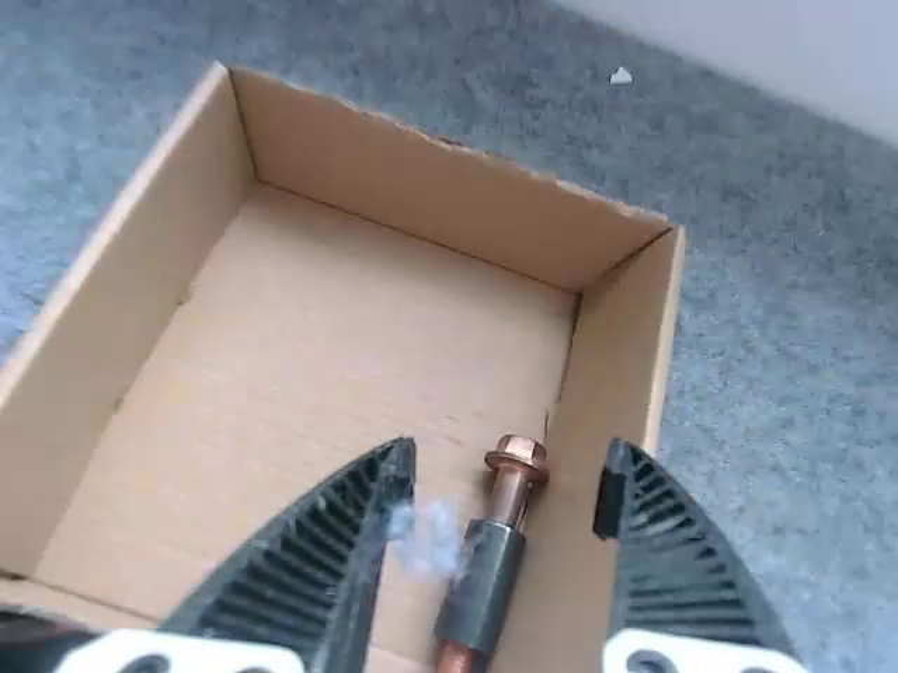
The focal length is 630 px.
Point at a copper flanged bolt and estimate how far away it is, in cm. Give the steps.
Pixel: (519, 463)
Endpoints: (514, 434), (519, 521)
Span in pixels = sqrt((519 - 514)^2 + (521 - 434)^2) = 87 px
Physical span ≈ 2.6 cm
Distance from the camera = focal length * physical span / span in pixels = 630 * 2.6 / 87 = 18.8 cm
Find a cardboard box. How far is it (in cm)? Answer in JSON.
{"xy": [316, 281], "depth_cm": 23.6}
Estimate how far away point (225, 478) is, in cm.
20.1
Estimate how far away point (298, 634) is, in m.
0.077
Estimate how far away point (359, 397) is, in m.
0.217
